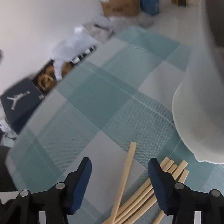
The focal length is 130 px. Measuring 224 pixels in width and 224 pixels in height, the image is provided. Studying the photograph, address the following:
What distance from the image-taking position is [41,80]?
0.74 m

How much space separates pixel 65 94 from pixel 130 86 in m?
0.10

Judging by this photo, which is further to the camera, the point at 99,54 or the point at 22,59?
the point at 22,59

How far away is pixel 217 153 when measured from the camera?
8.4 cm

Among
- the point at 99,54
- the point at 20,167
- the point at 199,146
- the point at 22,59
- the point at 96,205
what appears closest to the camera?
the point at 199,146

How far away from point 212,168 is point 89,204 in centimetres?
15.3

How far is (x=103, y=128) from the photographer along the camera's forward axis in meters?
0.16

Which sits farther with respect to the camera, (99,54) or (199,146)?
(99,54)

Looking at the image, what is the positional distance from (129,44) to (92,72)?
8.8 cm

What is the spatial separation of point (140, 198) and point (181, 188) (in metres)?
0.06

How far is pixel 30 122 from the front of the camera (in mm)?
185

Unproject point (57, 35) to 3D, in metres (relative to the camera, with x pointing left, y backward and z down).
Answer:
(0.392, -0.757, -0.559)

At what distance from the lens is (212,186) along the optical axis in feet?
0.32

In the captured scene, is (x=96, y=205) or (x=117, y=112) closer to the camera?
(x=96, y=205)

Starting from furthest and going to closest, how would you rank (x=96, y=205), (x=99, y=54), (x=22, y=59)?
(x=22, y=59)
(x=99, y=54)
(x=96, y=205)

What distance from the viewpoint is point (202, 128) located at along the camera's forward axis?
0.08m

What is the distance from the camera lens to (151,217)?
102mm

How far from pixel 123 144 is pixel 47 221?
113mm

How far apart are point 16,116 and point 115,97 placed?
0.64 meters

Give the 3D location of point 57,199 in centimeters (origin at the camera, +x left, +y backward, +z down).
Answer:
(3.4, -5.9, 5.0)

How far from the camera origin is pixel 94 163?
14.1 centimetres

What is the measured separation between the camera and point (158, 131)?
14.1 cm

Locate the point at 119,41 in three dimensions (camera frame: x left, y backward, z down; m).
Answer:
(-0.012, -0.220, -0.135)
